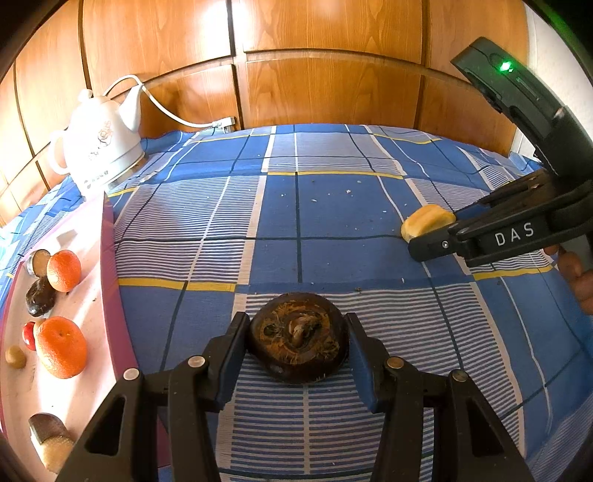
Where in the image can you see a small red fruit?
(28,335)

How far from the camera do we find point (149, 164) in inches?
12.39

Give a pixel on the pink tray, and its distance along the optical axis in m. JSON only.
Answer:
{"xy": [107, 260], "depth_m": 0.134}

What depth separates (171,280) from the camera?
5.70 inches

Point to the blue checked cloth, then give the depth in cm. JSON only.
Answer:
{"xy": [333, 222], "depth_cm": 18.6}

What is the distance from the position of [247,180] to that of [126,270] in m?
0.16

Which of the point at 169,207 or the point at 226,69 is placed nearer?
the point at 169,207

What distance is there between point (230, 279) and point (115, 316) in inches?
3.24

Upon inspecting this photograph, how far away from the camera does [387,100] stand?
36.4cm

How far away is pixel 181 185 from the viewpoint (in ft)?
0.78

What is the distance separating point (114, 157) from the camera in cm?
24.9

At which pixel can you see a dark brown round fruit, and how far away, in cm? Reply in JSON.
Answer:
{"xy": [298, 337], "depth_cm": 9.3}

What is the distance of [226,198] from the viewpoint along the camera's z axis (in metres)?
0.21

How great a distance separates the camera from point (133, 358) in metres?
0.10

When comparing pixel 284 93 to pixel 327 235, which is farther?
pixel 284 93

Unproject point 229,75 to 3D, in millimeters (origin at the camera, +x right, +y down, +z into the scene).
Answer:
(-127, -354, 322)

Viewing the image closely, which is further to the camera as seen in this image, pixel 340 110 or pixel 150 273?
pixel 340 110

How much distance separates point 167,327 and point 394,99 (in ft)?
1.75

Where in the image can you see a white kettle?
[100,144]

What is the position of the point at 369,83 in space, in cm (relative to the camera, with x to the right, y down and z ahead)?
(14.9, -35.1, 34.0)

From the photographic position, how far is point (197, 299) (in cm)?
13.5

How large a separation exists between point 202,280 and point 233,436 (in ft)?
0.33
